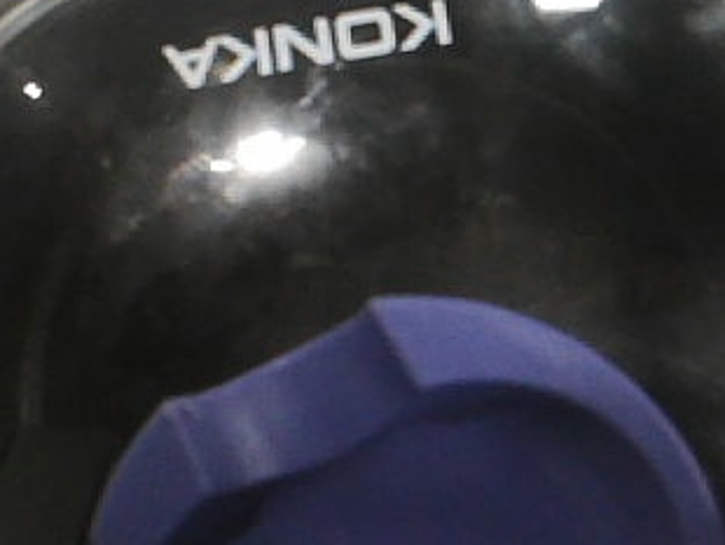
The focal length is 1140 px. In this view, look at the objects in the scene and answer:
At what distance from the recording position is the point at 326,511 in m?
0.095

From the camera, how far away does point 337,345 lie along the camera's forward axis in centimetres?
9.5

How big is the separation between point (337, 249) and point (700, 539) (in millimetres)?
84

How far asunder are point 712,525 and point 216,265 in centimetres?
9.1

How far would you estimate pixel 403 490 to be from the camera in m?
0.095

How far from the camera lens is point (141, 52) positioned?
0.159 m

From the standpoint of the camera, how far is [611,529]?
0.095m

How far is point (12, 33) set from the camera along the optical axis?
157 millimetres

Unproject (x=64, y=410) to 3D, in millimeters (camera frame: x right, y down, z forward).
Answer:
(-43, 20, 168)

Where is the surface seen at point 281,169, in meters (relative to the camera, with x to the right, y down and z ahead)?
(-0.012, -0.015, 0.165)

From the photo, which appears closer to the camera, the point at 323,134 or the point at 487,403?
the point at 487,403

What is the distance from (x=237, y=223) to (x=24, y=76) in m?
0.035

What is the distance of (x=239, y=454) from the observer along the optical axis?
9.3 cm

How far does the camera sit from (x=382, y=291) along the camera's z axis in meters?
0.168

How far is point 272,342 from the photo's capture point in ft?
0.553

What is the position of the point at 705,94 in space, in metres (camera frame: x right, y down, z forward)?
(0.048, -0.025, 0.160)

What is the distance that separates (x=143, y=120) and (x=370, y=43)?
34mm

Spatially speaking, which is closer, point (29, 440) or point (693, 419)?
point (29, 440)

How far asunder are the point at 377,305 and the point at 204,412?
17 mm

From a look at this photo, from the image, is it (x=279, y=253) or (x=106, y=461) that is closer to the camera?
(x=106, y=461)
